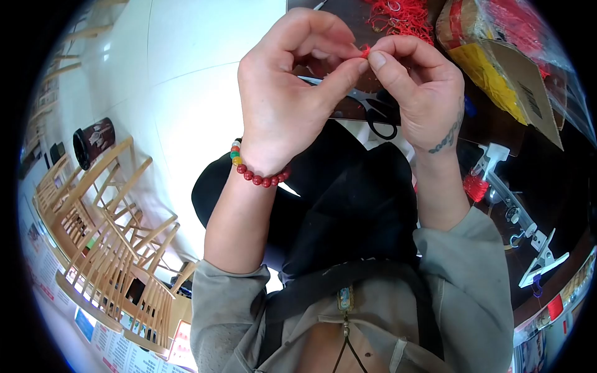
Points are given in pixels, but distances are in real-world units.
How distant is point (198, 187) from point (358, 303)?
273 millimetres

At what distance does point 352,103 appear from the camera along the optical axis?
226mm

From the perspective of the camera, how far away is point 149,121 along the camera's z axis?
0.625 meters

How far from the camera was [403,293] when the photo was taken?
0.176 meters

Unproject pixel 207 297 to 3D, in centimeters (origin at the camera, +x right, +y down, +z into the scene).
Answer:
(-13.2, 12.9, 19.3)

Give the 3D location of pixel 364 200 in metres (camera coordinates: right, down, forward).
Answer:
(0.092, 0.007, 0.318)

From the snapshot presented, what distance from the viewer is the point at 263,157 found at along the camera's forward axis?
0.449ft

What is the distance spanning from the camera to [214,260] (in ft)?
0.689

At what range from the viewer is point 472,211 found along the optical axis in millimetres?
206

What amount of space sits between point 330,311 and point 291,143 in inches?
6.75

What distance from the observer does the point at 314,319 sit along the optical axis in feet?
0.566

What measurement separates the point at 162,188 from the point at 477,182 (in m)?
1.421

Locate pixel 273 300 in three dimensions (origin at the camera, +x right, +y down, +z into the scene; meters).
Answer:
(-0.052, 0.142, 0.231)

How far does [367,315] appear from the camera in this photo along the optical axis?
169 millimetres

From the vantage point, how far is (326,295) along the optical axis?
19.7 centimetres
